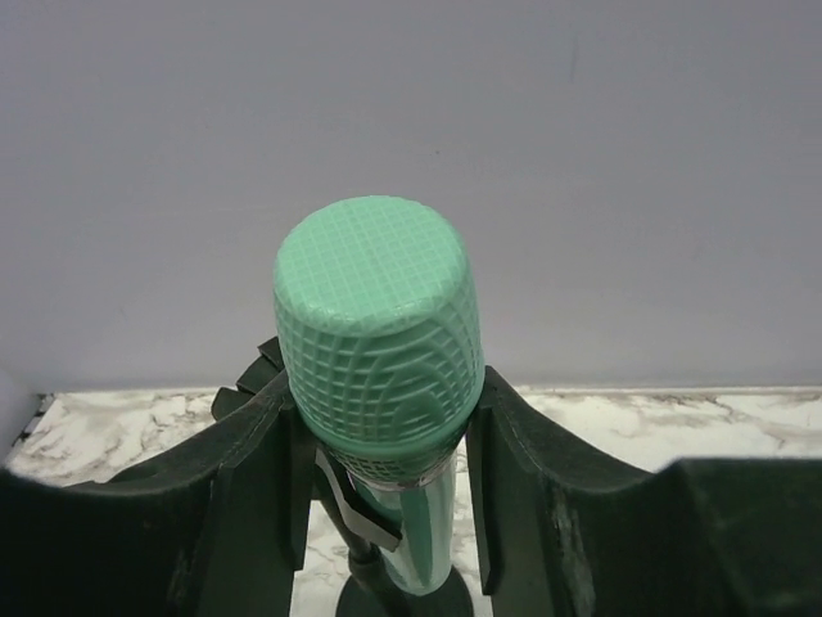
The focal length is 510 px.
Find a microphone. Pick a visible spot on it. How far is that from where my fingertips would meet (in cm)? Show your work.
Where the fingertips would meet: pixel (393, 378), depth ≈ 14.9 cm
Microphone: pixel (375, 296), depth ≈ 8.3 cm
Forward = object depth - fingertip depth = 8.3 - 14.9 = -6.6 cm
Right of the fingertips ≈ 0.0 cm
Down from the fingertips ≈ -2.2 cm
Distance = √(forward² + right² + down²) = √((-6.6)² + 0.0² + (-2.2)²) = 7.0 cm
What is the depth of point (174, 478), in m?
0.071
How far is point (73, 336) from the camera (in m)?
0.556
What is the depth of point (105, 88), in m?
0.349
